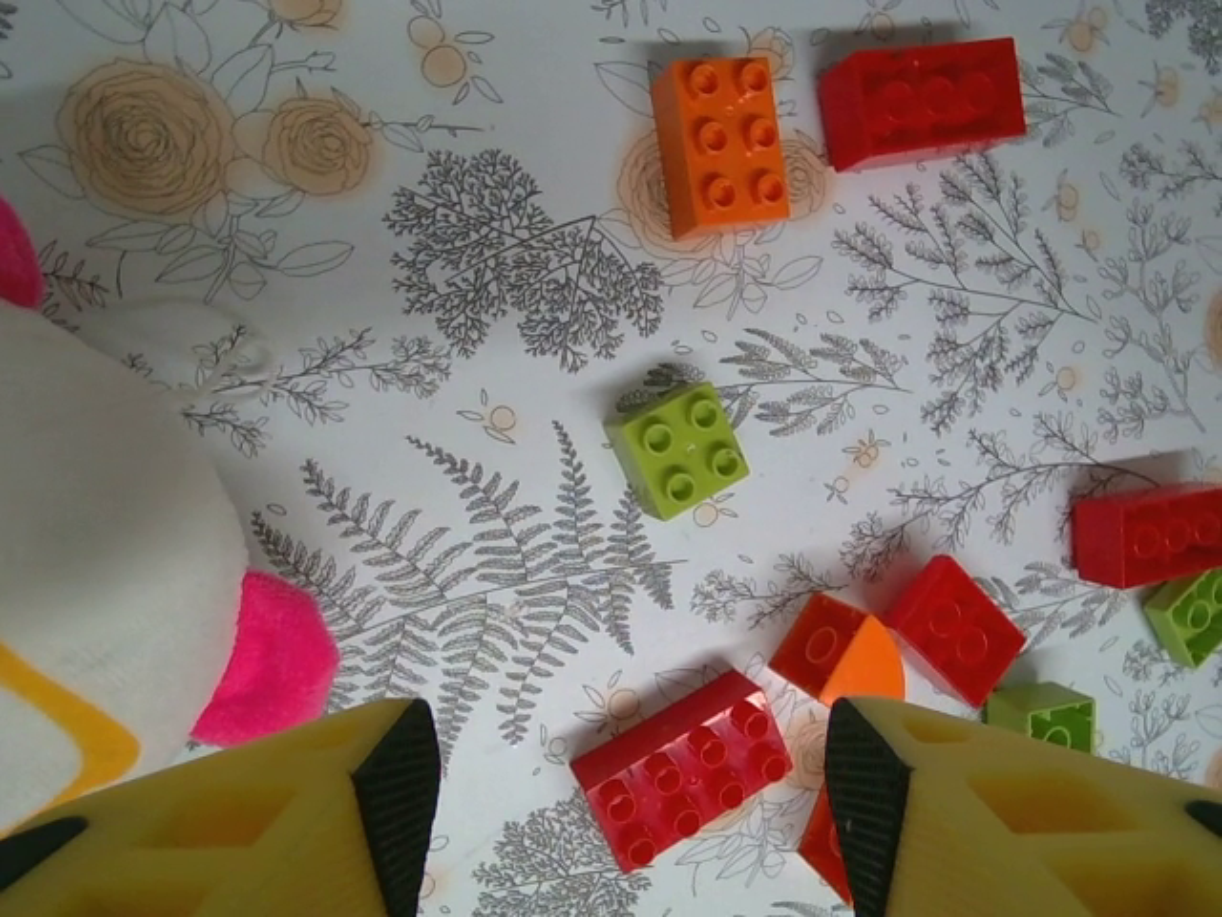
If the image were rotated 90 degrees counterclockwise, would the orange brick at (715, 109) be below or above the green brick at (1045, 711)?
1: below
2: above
1
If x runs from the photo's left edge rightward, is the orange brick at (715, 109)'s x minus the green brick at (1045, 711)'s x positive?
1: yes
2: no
2
